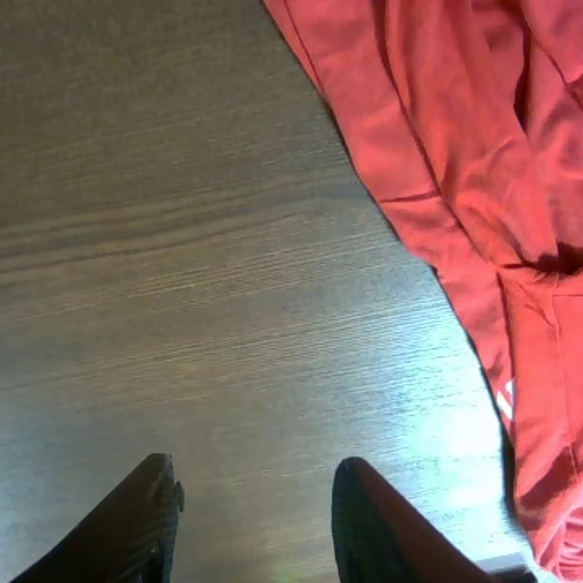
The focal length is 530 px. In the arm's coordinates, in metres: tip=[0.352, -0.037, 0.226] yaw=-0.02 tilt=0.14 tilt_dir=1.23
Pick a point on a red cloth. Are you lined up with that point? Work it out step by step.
Red cloth: pixel (557, 123)
Spot straight below the gripper: (237, 236)
Offset right in the image: about 0.174 m
Offset up in the image: about 0.066 m
Image right, in the arm's axes = (cos(yaw), sin(yaw)) = (cos(-0.02), sin(-0.02)) = (1.000, -0.020)
Image up, in the arm's axes = (-sin(yaw), cos(yaw)) = (0.020, 1.000)
Move = offset right * image right + offset up * image up = 0.174 * (1.000, -0.020) + 0.066 * (0.020, 1.000) = (0.175, 0.063) m
Goal = tip + move = (0.352, -0.037) + (0.175, 0.063) = (0.527, 0.026) m
Length of the move = sqrt(0.175^2 + 0.063^2) = 0.186 m
Lined up (within 0.02 m)? 0.186 >= 0.02, so no
